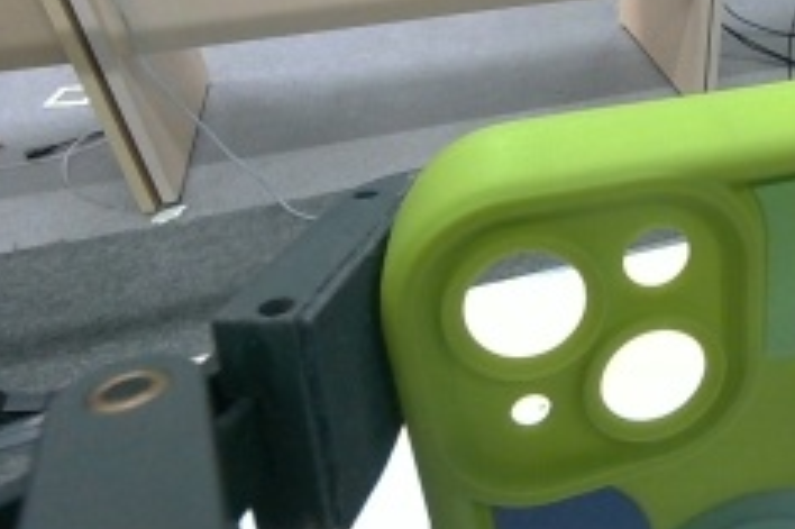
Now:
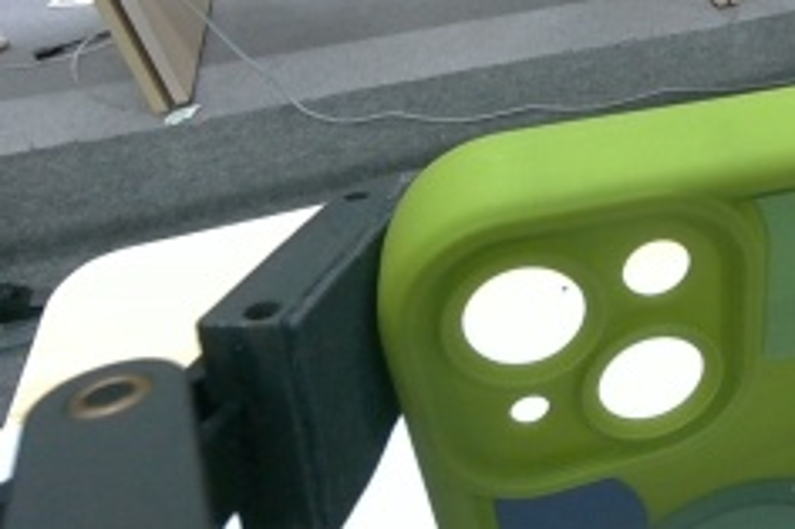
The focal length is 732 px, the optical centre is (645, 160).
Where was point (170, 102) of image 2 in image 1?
[158, 203]
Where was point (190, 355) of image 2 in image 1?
hidden
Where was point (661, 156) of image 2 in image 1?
moved
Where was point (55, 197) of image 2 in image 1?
[36, 298]
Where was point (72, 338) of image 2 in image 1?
hidden
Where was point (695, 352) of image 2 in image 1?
moved
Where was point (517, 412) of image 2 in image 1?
moved
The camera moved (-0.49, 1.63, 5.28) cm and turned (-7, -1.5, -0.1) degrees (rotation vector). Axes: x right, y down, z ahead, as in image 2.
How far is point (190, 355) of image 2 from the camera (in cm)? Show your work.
In image 1: hidden, so can't triangulate
Estimated depth ≈ 26.5 cm
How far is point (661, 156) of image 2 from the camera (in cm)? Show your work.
In image 1: it moved, so can't triangulate
Estimated depth ≈ 7.4 cm
